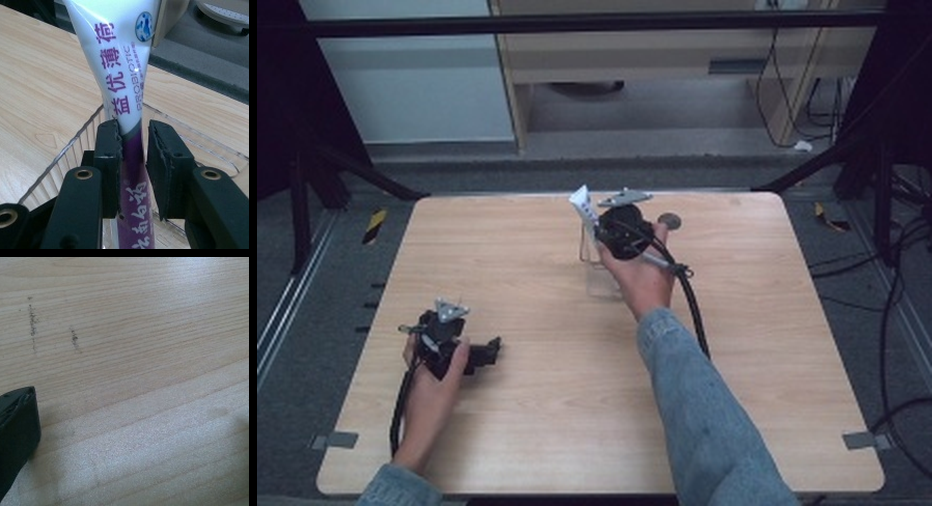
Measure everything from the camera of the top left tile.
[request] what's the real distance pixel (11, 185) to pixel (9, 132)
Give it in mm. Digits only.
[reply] 64
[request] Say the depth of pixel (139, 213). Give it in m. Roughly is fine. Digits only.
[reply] 0.10
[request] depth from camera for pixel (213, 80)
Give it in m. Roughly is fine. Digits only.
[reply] 1.31
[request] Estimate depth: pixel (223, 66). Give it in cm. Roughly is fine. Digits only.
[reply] 139
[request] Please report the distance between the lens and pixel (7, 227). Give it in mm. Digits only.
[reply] 52
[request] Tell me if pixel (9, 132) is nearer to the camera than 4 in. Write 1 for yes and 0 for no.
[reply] 0
